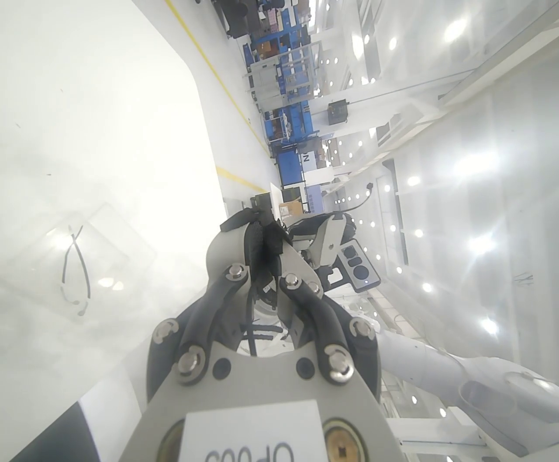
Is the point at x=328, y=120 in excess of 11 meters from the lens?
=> no
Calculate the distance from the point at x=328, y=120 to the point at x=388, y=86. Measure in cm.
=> 148.0 centimeters
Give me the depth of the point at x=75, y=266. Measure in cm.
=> 21.5 centimeters
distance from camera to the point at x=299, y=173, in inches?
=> 232.8 inches
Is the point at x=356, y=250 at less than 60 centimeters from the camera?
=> yes
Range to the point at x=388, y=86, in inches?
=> 185.1 inches
